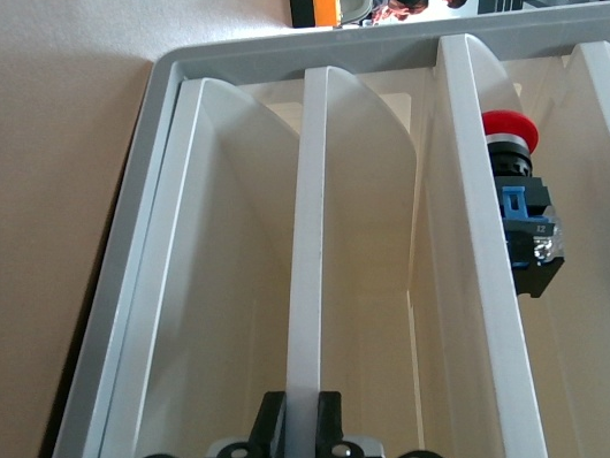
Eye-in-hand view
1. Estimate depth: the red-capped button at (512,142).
~19.0 centimetres.
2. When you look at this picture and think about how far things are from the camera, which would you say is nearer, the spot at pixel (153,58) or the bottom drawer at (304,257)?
The bottom drawer at (304,257).
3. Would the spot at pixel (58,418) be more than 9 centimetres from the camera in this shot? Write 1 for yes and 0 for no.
1
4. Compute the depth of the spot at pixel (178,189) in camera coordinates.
~21.0 centimetres.
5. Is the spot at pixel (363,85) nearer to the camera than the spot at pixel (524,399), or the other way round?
The spot at pixel (524,399).
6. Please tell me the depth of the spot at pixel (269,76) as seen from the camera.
~24.5 centimetres.
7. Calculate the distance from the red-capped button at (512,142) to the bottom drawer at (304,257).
~10.3 centimetres.
